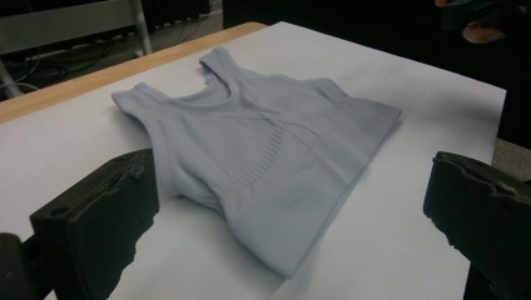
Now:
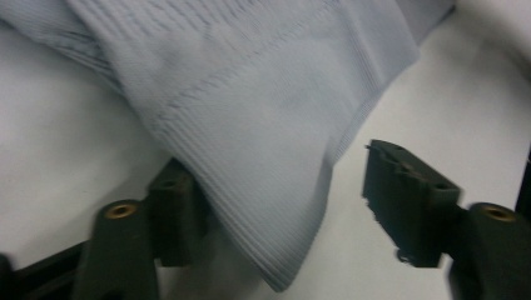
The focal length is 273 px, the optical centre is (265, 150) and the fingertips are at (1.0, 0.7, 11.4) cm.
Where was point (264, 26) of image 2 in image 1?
[276, 174]
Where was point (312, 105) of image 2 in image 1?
[306, 202]
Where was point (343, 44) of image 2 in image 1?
[320, 168]
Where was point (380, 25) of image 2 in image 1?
[336, 154]
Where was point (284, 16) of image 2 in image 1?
[285, 166]
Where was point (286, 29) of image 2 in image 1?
[287, 171]
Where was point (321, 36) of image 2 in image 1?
[307, 168]
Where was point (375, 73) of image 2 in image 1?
[342, 178]
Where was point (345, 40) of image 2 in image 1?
[320, 166]
